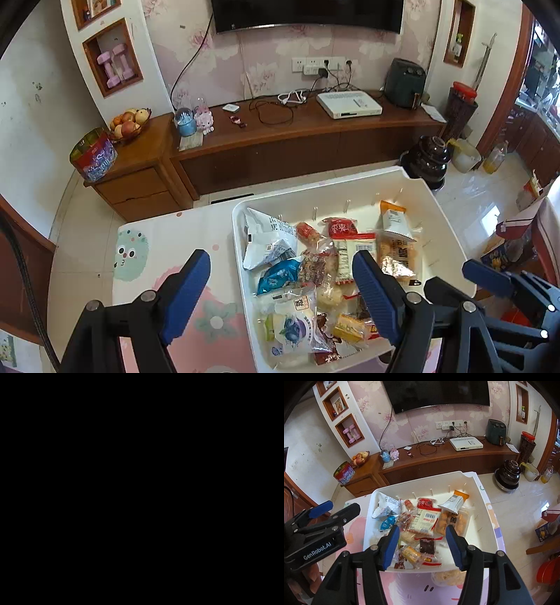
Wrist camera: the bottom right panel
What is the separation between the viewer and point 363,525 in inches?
14.22

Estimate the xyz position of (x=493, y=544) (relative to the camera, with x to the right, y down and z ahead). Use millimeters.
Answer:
(148, 92, 166)

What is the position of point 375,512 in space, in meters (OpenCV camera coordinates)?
(-0.141, 0.039, 0.295)

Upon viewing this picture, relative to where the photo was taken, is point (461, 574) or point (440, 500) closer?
point (461, 574)

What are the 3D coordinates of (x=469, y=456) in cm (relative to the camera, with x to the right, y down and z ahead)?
(47.9, -43.6, 92.4)

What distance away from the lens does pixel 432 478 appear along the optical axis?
29.7 cm

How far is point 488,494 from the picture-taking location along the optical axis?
100.4 centimetres

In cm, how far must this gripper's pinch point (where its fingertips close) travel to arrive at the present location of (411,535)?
15.1

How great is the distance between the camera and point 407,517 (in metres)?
0.293

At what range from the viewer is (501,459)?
2.996 feet

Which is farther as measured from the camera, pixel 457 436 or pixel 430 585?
pixel 457 436

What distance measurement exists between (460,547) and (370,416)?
1.344m

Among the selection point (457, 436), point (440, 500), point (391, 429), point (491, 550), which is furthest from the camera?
point (457, 436)

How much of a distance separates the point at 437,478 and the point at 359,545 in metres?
0.367

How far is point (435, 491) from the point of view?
341 mm

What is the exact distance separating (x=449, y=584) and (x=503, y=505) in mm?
1077

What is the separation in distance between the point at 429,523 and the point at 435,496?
11.8 centimetres

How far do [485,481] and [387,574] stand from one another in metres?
1.298

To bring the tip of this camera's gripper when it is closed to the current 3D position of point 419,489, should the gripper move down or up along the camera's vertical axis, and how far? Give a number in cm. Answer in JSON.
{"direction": "up", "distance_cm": 6.7}

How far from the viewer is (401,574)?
0.793 ft

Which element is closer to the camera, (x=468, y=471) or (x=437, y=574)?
(x=437, y=574)

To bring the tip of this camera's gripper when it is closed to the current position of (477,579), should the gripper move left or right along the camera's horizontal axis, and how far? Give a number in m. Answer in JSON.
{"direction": "right", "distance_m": 0.032}

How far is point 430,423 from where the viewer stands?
0.961 m

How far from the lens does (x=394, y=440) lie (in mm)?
1119

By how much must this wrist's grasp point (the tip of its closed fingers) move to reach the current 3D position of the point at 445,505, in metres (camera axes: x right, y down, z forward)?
(0.056, -0.024, 0.122)

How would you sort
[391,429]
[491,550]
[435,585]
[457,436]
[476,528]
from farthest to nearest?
[457,436] > [391,429] > [476,528] > [435,585] > [491,550]

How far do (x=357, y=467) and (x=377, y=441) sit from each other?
0.418 m
